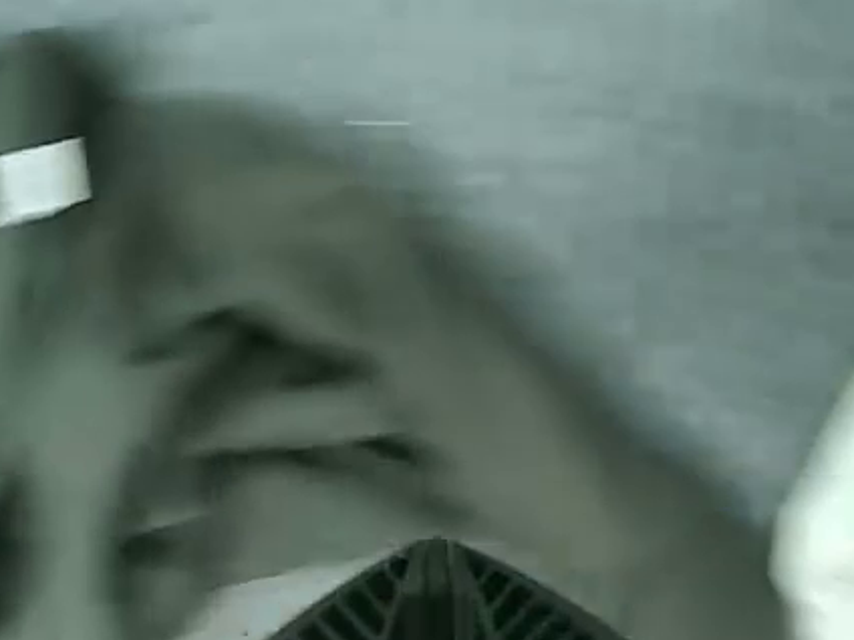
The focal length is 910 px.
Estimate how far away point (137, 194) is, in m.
0.211
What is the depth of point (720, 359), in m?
0.233
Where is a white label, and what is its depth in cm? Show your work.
Location: (29, 184)
Opposite edges: (25, 149), (41, 217)
Size in the image = √((41 − 25)² + (217 − 149)²) = 70 px
Real size ≈ 1.5 cm
Depth = focal length × real size / size in the image = 910 × 1.5 / 70 = 19.5 cm
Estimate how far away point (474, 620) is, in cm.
11.8
